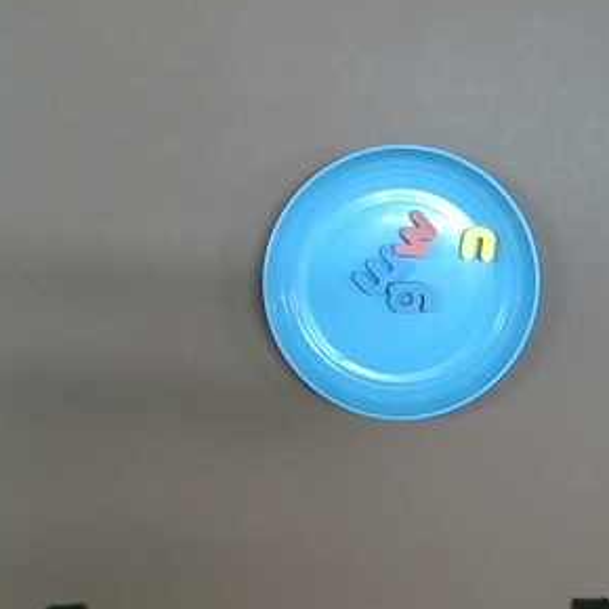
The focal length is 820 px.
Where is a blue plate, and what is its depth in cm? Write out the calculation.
Location: (404, 271)
Endpoints: (263, 282), (538, 282)
Size in pixels = 538 - 263 = 275 px
Physical size ≈ 19.7 cm
Distance from the camera = focal length * physical size / size in pixels = 820 * 19.7 / 275 = 58.7 cm
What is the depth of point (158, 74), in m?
0.580
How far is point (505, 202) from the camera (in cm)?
57.6
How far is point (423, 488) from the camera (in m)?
0.628
